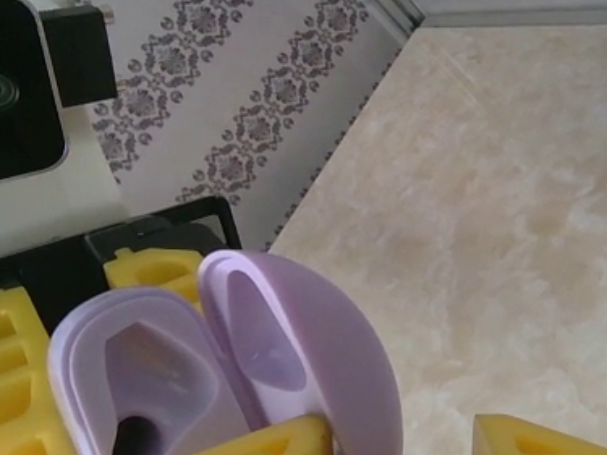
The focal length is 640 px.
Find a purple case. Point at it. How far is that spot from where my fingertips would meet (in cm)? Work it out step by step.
Where the fingertips would meet: pixel (404, 444), depth ≈ 9.3 cm
Purple case: pixel (157, 382), depth ≈ 10.0 cm
Ahead = object depth - fingertip depth = 10.0 - 9.3 = 0.7 cm
Right of the fingertips ≈ -3.9 cm
Down from the fingertips ≈ -0.7 cm
Distance = sqrt(ahead^2 + right^2 + down^2) = sqrt(0.7^2 + (-3.9)^2 + (-0.7)^2) = 4.0 cm
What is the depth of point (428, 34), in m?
0.797
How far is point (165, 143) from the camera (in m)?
0.740
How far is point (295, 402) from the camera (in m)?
0.091
